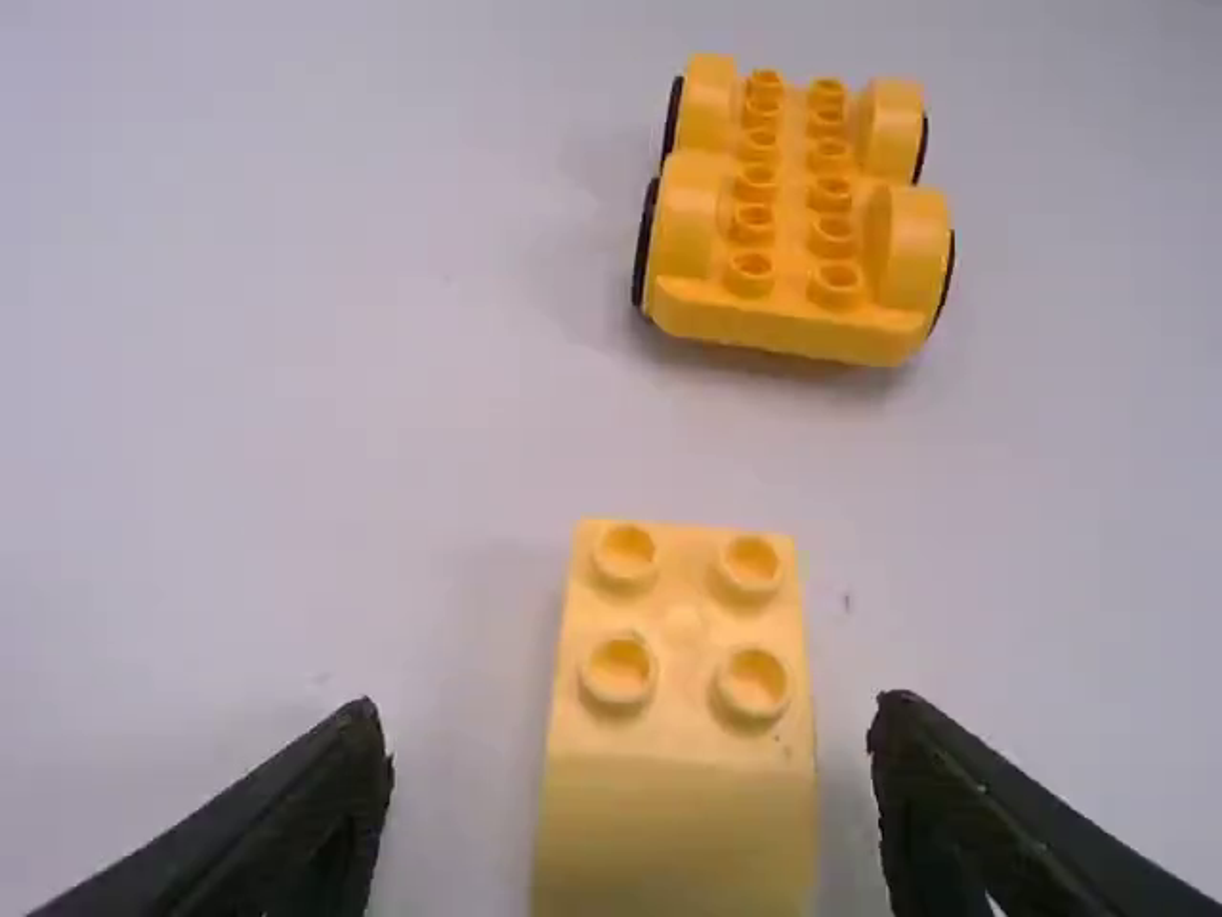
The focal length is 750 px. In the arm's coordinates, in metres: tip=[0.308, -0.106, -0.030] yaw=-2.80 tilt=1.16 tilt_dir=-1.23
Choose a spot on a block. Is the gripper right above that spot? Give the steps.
Block: pixel (686, 619)
Going straight down, the gripper lands at: (631, 736)
Gap right in the picture ≈ 0.007 m
Gap up in the picture ≈ 0.007 m
Picture right, in the arm's axes = (cos(yaw), sin(yaw)) = (cos(-2.80), sin(-2.80)) = (-0.942, -0.335)
Picture up, in the arm's axes = (-sin(yaw), cos(yaw)) = (0.335, -0.942)
Move = gap right · picture right + gap up · picture up = 0.007 · (-0.942, -0.335) + 0.007 · (0.335, -0.942) = (-0.004, -0.009) m
New position = tip + move = (0.308, -0.106) + (-0.004, -0.009) = (0.304, -0.115) m
Distance to move = √((-0.004)² + (-0.009)²) = 0.010 m
Lined up (within 0.02 m)? 0.010 < 0.02, so yes
